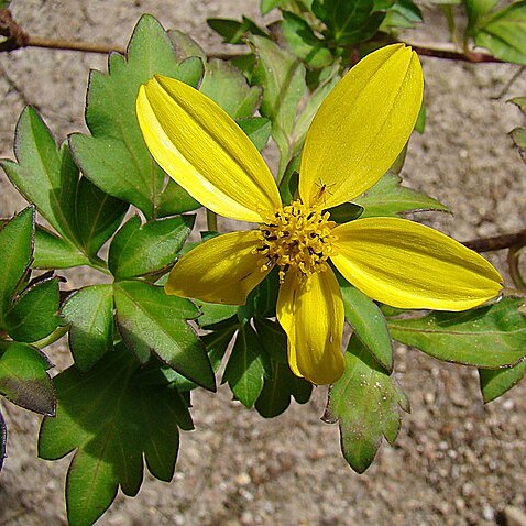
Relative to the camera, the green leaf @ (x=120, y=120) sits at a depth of fifteen centimetres.
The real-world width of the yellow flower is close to four centimetres.
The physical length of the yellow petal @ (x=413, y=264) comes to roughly two centimetres.
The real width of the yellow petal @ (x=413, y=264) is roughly one centimetre.
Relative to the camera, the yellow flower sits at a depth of fourteen centimetres.
